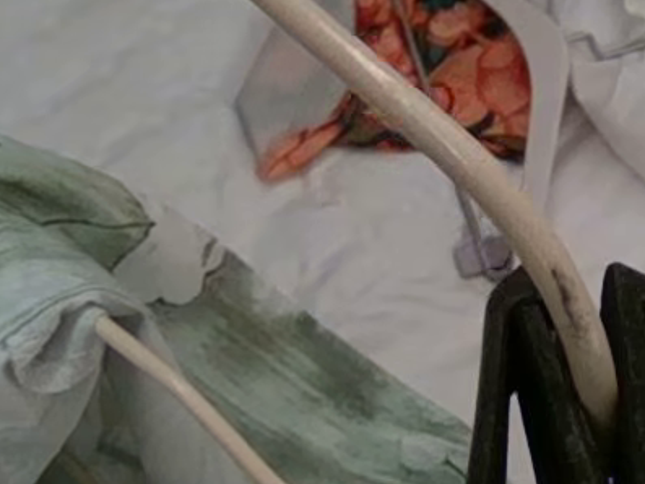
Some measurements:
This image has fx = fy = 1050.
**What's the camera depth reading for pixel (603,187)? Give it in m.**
0.952 m

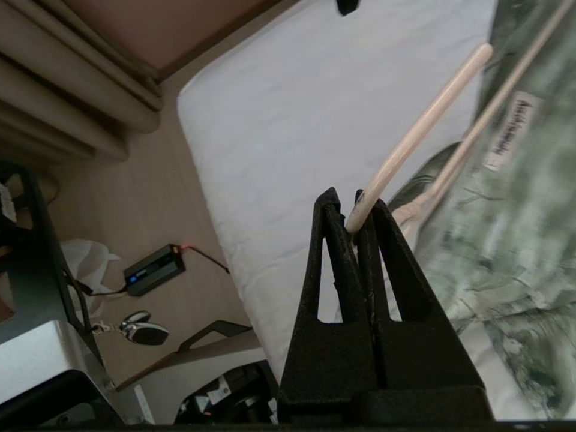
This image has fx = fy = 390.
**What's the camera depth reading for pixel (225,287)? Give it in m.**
1.351 m

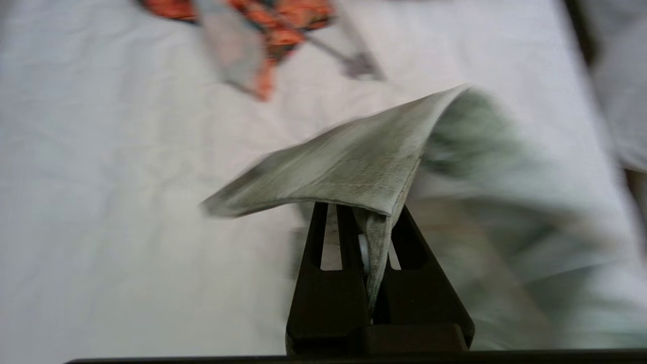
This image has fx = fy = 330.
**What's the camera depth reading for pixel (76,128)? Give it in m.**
0.480 m

